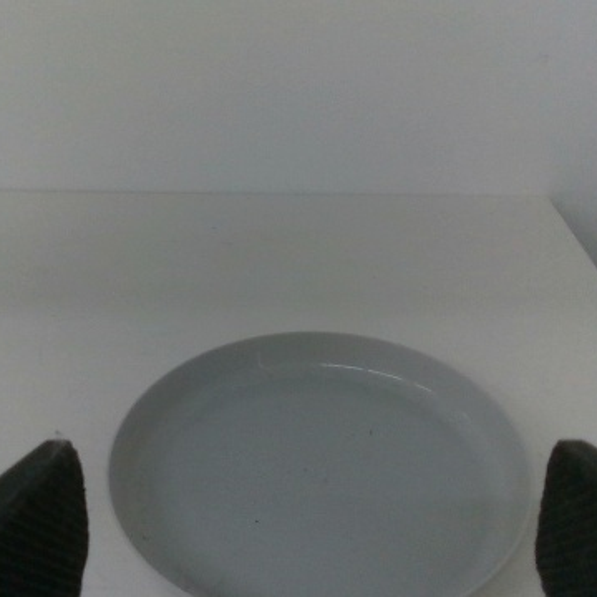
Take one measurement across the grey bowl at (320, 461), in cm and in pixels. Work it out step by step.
True size ≈ 18.7 cm
Opposite edges: (110, 464), (529, 464)
Size in pixels = 529 - 110 = 419 px
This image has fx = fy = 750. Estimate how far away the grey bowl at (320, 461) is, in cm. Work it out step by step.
Depth = focal length × true size / size in pixels = 750 × 18.7 / 419 = 33.5 cm
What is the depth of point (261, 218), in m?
0.590
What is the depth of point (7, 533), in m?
0.089
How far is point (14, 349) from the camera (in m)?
0.431
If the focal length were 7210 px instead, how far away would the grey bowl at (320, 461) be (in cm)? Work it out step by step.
Depth = focal length × true size / size in pixels = 7210 × 18.7 / 419 = 321.8 cm
